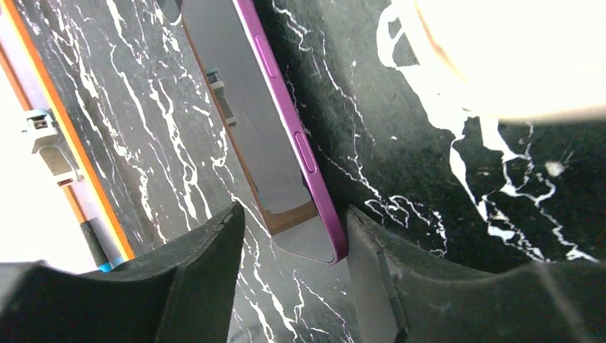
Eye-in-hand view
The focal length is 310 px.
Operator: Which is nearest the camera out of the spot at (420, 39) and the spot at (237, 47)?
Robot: spot at (420, 39)
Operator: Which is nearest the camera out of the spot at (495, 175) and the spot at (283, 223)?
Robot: spot at (495, 175)
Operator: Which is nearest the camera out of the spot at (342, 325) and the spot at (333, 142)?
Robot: spot at (333, 142)
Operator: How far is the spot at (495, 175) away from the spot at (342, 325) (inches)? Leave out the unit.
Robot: 5.1
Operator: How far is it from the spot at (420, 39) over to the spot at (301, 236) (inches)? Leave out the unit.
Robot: 3.9
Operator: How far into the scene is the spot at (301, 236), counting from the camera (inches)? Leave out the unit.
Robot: 6.0
